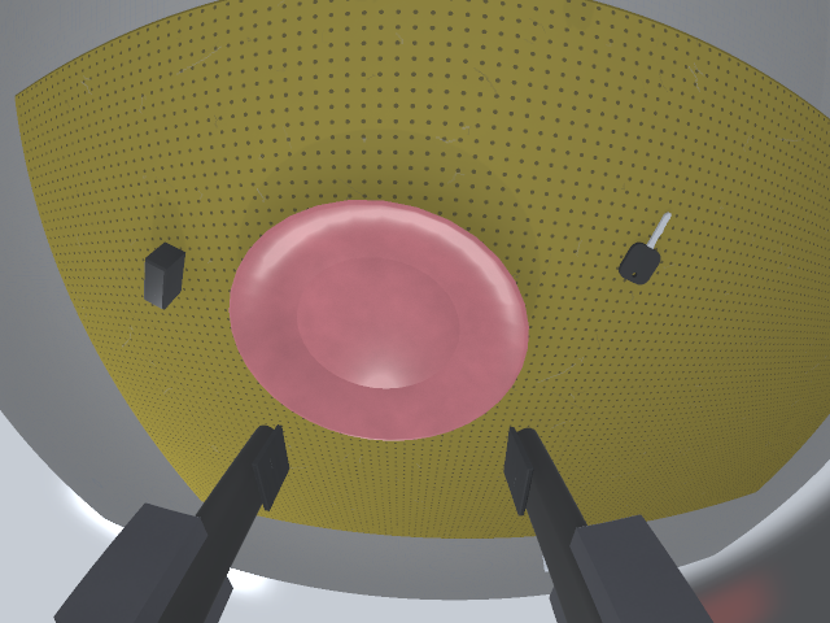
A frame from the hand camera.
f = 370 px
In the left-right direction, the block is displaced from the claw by 16 cm left.
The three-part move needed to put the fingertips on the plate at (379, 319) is 2 cm left, 2 cm up and 12 cm forward.
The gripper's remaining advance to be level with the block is 8 cm.
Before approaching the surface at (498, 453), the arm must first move 9 cm right and 13 cm down.
